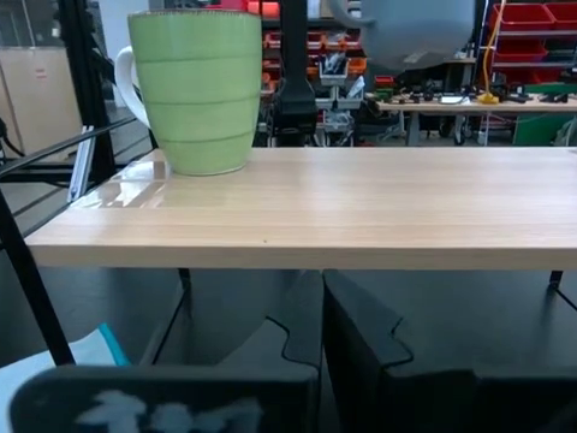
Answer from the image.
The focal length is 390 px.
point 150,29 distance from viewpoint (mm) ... 237
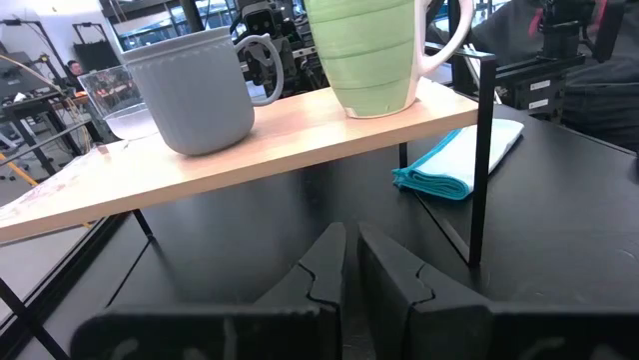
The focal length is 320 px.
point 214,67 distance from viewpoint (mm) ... 246
